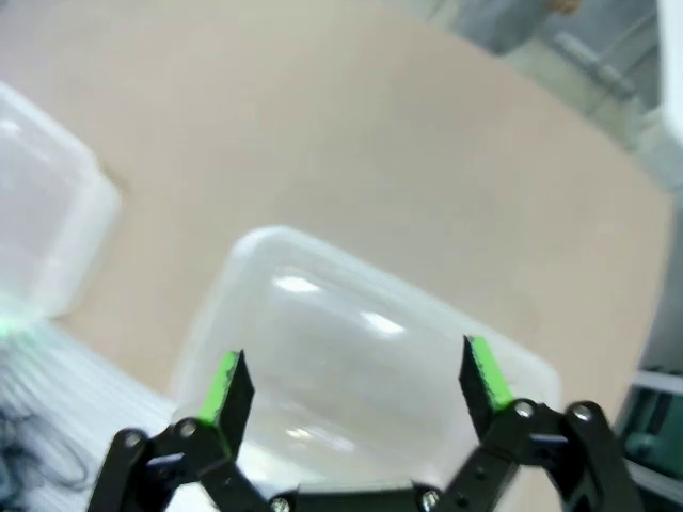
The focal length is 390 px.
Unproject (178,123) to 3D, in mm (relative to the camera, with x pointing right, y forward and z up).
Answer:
(-202, 431, 175)

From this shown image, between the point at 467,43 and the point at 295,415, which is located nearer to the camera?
the point at 295,415

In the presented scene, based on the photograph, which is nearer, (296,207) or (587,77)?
(296,207)

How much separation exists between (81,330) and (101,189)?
0.180 metres

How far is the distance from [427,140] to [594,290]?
0.292m

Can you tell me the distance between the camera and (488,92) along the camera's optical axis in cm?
45.3

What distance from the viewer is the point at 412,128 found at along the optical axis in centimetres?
44.2

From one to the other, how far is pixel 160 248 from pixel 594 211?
1.820ft

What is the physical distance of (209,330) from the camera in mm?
412

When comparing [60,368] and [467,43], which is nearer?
[60,368]

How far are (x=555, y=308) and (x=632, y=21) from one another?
200.5 cm

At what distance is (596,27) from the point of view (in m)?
1.285

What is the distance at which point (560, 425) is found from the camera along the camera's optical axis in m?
0.090

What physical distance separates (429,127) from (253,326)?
0.312 meters

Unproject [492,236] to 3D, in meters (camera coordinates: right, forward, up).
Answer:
(0.177, 0.432, 0.033)

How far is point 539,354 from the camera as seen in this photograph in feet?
1.377

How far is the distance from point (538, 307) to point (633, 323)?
6.71 inches

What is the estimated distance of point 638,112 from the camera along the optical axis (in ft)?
4.133

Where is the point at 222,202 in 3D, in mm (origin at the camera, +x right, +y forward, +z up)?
(-136, 425, 71)

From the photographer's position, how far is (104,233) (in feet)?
1.365

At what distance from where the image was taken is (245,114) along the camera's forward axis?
1.426 ft
